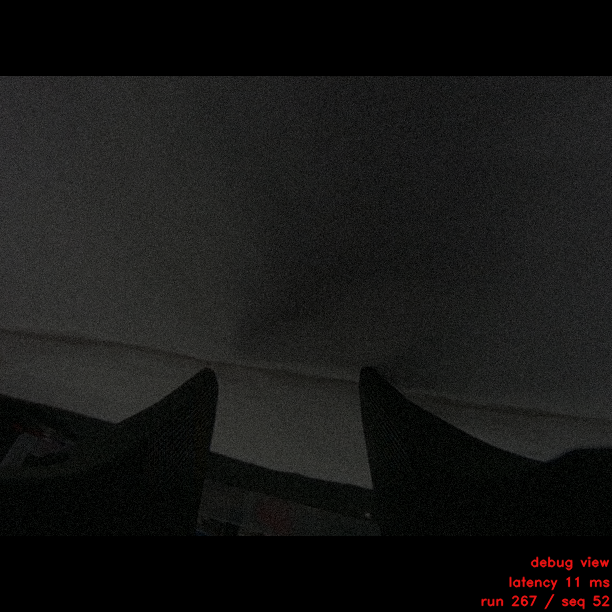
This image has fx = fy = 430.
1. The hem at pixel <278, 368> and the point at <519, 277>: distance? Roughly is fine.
Approximately 95 millimeters.
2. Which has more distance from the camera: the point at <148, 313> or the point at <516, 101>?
The point at <148, 313>.
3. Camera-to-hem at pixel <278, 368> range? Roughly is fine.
Approximately 162 millimeters.
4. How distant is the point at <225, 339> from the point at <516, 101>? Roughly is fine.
Approximately 117 millimeters.
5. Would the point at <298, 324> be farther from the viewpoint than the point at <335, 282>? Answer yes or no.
Yes.
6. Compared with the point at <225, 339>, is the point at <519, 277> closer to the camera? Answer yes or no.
Yes.
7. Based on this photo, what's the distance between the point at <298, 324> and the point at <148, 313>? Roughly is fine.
Approximately 61 millimeters.
